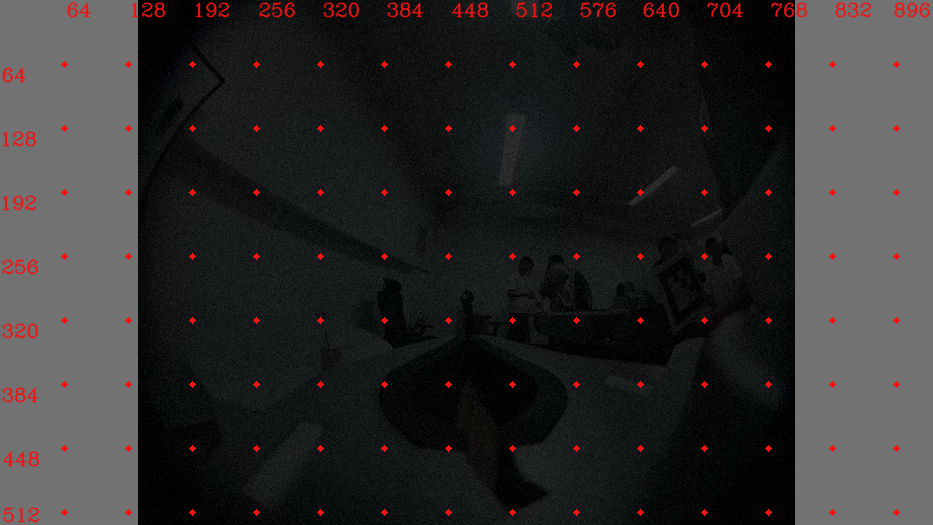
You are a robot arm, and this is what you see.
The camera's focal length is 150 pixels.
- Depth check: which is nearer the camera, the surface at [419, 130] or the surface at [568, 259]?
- The surface at [419, 130]
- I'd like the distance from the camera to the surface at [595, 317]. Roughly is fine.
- About 0.1m
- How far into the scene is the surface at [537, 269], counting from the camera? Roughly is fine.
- About 3.2m
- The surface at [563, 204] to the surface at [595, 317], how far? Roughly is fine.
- About 3.5m
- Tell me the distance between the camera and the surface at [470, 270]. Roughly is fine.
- About 3.3m
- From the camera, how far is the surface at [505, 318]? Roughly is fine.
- About 3.0m
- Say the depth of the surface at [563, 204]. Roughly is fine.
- About 2.8m
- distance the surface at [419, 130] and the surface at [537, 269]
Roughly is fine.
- About 3.3m
